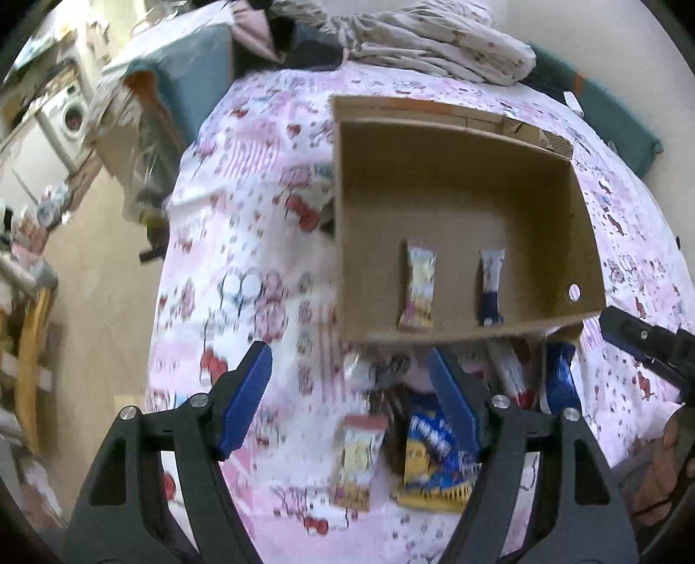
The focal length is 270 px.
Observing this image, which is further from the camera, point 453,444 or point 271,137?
point 271,137

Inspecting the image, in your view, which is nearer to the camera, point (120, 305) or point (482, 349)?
point (482, 349)

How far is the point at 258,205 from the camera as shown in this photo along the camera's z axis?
32.9 centimetres

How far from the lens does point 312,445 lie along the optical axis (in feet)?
0.68

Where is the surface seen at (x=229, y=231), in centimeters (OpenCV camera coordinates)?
(-15.5, -6.1, 31.8)

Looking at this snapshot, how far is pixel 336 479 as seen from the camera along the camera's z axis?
188 mm

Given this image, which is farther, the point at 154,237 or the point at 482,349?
the point at 154,237

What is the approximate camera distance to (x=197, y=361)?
24.0 centimetres

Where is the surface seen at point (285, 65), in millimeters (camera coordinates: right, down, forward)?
(-191, -640, 598)

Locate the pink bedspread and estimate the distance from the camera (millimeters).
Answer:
(269, 243), 308 millimeters

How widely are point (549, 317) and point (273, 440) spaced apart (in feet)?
1.14

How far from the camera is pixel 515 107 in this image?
57.8 centimetres

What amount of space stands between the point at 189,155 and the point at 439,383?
1.569 feet

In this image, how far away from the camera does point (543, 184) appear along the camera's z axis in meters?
0.27

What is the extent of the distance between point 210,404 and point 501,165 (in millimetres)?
328

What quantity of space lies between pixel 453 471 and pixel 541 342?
20.3cm

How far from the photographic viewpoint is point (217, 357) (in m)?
0.24

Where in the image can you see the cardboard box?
(581, 225)

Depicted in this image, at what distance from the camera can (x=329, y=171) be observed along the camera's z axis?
0.36 metres
